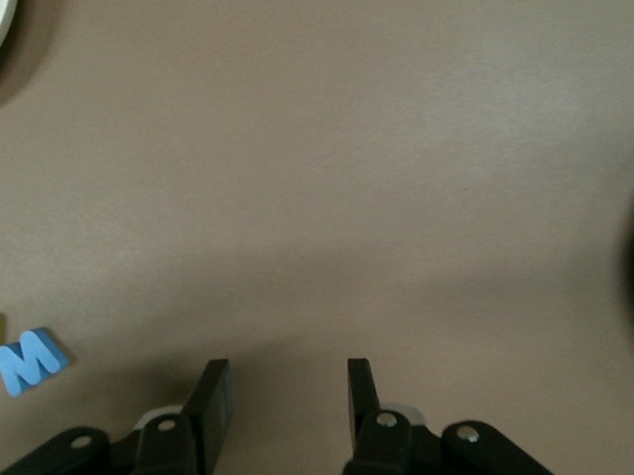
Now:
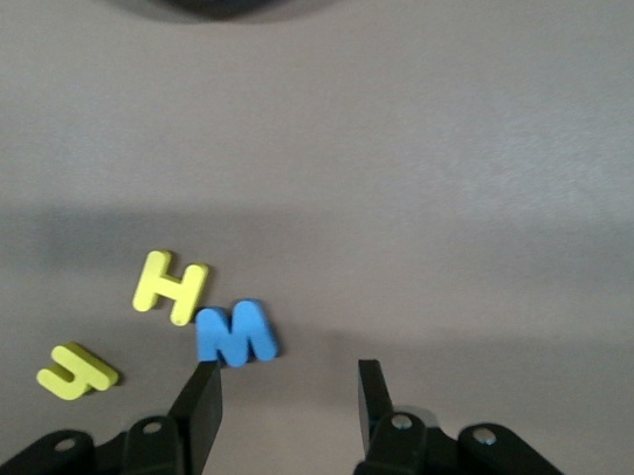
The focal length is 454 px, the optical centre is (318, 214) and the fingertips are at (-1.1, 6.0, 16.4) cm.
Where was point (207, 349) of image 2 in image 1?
[10, 377]
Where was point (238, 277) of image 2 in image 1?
[23, 316]
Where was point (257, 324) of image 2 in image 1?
[41, 346]
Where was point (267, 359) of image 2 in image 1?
[56, 371]
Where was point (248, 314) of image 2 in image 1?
[31, 340]
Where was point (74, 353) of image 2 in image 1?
out of view
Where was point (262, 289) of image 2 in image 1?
[43, 320]
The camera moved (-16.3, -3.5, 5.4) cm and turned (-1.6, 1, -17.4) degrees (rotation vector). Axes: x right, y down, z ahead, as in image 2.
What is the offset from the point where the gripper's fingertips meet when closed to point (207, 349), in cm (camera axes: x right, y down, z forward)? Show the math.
Match in image 1: (10, 377)
Lens distortion: small
Without the rotation = (10, 377) rotated by (1.6, -1, 17.4) degrees = (-33, 264)
Disparity in x = -33 - 207 = -240 px
Pixels from centre = -33 - 318 = -351 px
Depth = (focal length · move right - pixels from centre · move ahead) / disparity = (454 · (-16.3) - (-351) · 5.4) / (-240) = (-7400.2 - (-1895.4)) / (-240) = -5504.8 / (-240) = 22.9 cm
Right of the camera = (x - centre x) · depth / focal length = (207 - 318) · 22.9 / 454 = -5.6 cm
Down from the camera = (y - centre y) · depth / focal length = (349 - 214) · 22.9 / 454 = 6.8 cm
From the fingertips = (right, down, depth) - fingertips = (-5.6, 6.8, 22.9) - (-1.1, 6.0, 16.4) = (-4.5, 0.8, 6.5) cm
Between the fingers? no
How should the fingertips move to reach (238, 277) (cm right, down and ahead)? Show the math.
Match in image 1: (23, 316)
Lens distortion: small
Without the rotation = (23, 316) rotated by (1.6, -1, 17.4) degrees = (-3, 209)
Disparity in x = -3 - 238 = -241 px
Pixels from centre = -3 - 318 = -321 px
Depth = (focal length · move right - pixels from centre · move ahead) / disparity = (454 · (-16.3) - (-321) · 5.4) / (-241) = (-7400.2 - (-1733.4)) / (-241) = -5666.8 / (-241) = 23.5 cm
Right of the camera = (x - centre x) · depth / focal length = (238 - 318) · 23.5 / 454 = -4.1 cm
Down from the camera = (y - centre y) · depth / focal length = (277 - 214) · 23.5 / 454 = 3.3 cm
From the fingertips = (right, down, depth) - fingertips = (-4.1, 3.3, 23.5) - (-1.1, 6.0, 16.4) = (-3.0, -2.7, 7.1) cm
Between the fingers? no
